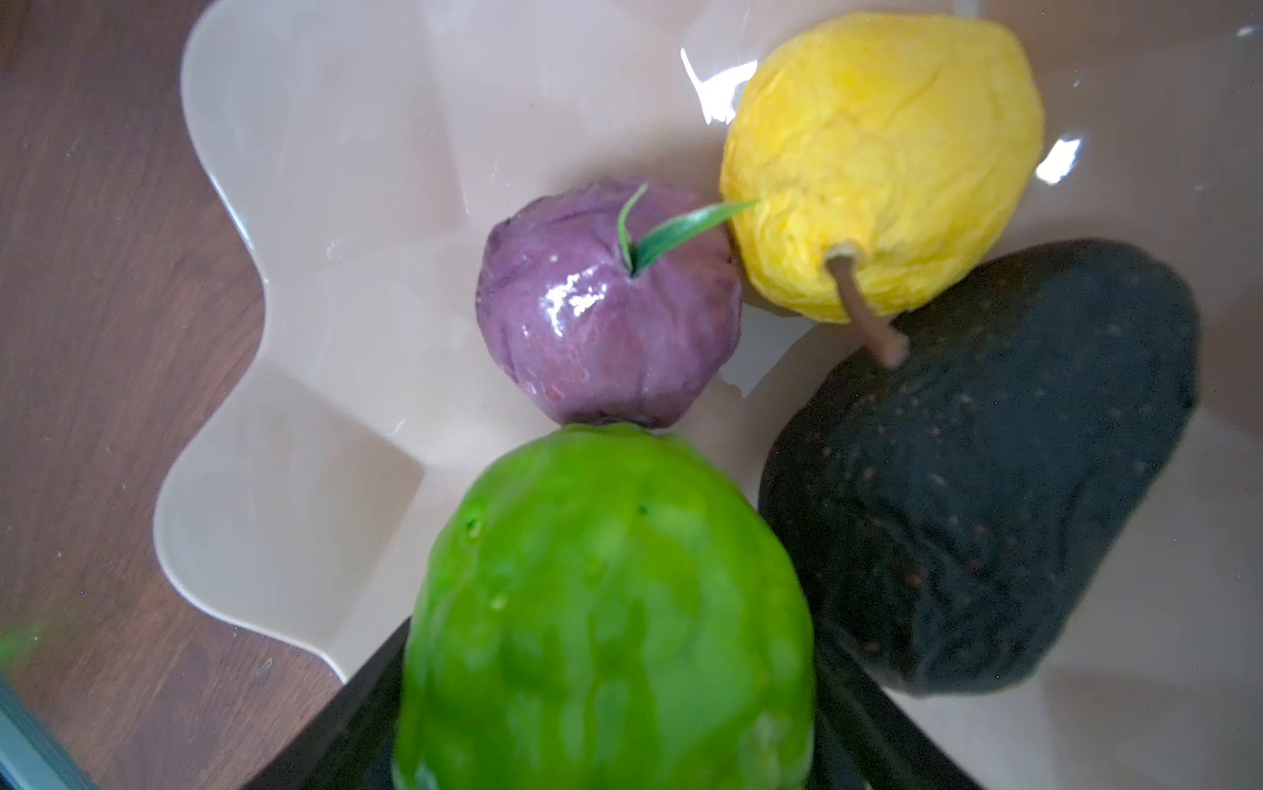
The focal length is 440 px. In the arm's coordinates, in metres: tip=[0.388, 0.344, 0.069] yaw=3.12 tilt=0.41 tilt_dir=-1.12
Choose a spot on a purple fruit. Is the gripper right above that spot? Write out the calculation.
Purple fruit: at (612, 343)
Where the gripper would land: (634, 524)
Error right in the picture: about 0.002 m
Error up in the picture: about 0.059 m
Picture right, in the arm's axes = (cos(yaw), sin(yaw)) = (cos(3.12), sin(3.12)) = (-1.000, 0.022)
Picture up, in the arm's axes = (-sin(yaw), cos(yaw)) = (-0.022, -1.000)
Move = error right * picture right + error up * picture up = 0.002 * (-1.000, 0.022) + 0.059 * (-0.022, -1.000) = (-0.003, -0.059) m
Goal = tip + move = (0.388, 0.344) + (-0.003, -0.059) = (0.385, 0.285) m
Distance to move = sqrt((-0.003)^2 + (-0.059)^2) = 0.059 m
Lined up (within 0.02 m)? 0.059 >= 0.02, so no
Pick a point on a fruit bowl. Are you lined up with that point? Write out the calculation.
Fruit bowl: at (383, 122)
Where the gripper would land: (634, 524)
Error right in the picture: about -0.059 m
Error up in the picture: about 0.110 m
Picture right, in the arm's axes = (cos(yaw), sin(yaw)) = (cos(3.12), sin(3.12)) = (-1.000, 0.022)
Picture up, in the arm's axes = (-sin(yaw), cos(yaw)) = (-0.022, -1.000)
Move = error right * picture right + error up * picture up = -0.059 * (-1.000, 0.022) + 0.110 * (-0.022, -1.000) = (0.057, -0.111) m
Goal = tip + move = (0.388, 0.344) + (0.057, -0.111) = (0.445, 0.233) m
Distance to move = sqrt(0.057^2 + (-0.111)^2) = 0.125 m
Lined up (within 0.02 m)? 0.125 >= 0.02, so no
